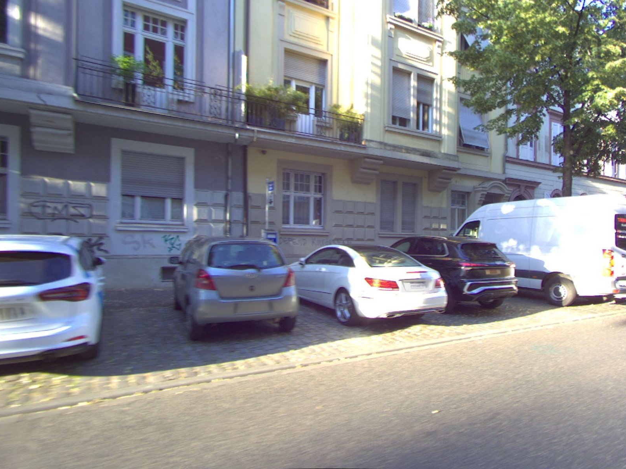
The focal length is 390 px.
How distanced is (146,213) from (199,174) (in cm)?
179

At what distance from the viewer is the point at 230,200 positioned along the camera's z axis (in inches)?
465

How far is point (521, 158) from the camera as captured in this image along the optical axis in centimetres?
1822

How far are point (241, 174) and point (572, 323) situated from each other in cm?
935

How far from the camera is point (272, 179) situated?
40.8ft

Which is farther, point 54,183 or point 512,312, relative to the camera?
point 54,183

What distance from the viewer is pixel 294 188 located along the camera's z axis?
13.4 m

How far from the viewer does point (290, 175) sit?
42.6 feet

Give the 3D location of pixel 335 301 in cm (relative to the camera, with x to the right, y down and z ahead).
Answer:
(42, 119, 712)

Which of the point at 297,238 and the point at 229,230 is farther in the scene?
the point at 297,238

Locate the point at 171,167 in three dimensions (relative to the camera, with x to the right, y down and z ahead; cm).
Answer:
(-403, -185, 1128)

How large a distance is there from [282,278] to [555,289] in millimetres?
7249

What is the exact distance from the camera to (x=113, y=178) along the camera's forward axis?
10447 mm

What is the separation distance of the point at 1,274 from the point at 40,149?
720 cm

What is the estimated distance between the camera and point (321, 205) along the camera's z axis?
13594 mm

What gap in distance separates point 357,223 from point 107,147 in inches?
316

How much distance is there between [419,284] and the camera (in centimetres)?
644

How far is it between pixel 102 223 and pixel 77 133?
88.6 inches

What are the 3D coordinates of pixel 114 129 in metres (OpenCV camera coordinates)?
(-5.22, -2.65, 10.46)

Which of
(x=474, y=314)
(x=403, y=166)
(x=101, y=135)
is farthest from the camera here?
(x=403, y=166)

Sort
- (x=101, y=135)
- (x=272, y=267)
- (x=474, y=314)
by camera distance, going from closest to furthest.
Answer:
(x=272, y=267)
(x=474, y=314)
(x=101, y=135)

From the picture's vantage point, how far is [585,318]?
7.42 m

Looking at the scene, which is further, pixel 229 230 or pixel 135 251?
pixel 229 230
